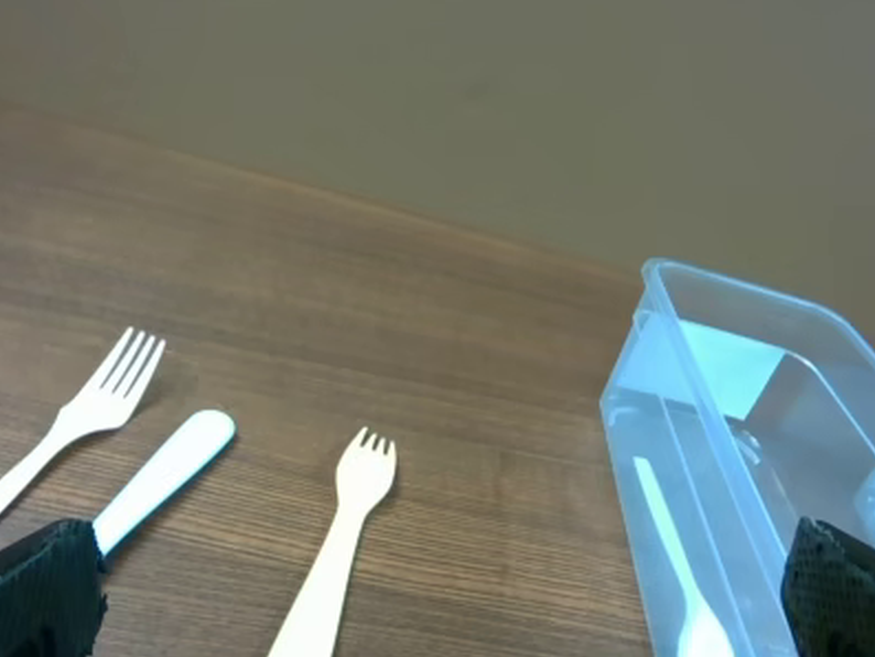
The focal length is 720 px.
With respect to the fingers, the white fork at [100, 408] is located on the left.
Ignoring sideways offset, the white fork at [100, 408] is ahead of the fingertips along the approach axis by 20 centimeters.
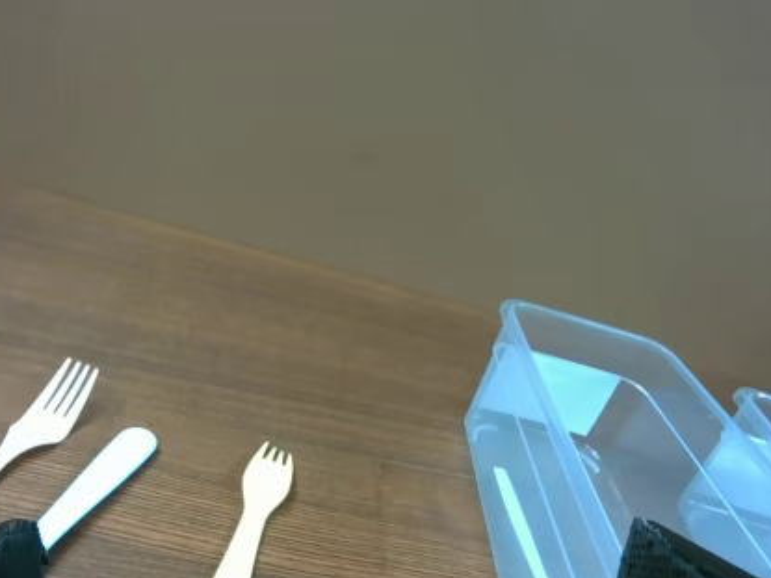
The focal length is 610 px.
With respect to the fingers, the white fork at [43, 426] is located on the left.
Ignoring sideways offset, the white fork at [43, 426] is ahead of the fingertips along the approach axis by 20 centimeters.
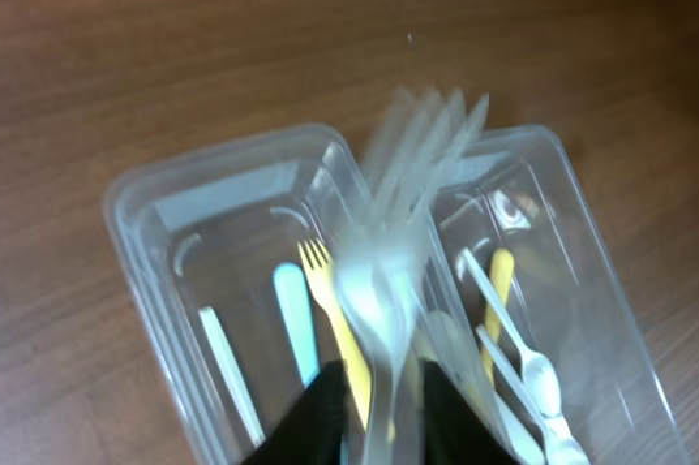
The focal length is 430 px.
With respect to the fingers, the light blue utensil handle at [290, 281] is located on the left.
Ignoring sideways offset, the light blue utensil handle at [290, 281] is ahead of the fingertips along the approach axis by 20 centimeters.
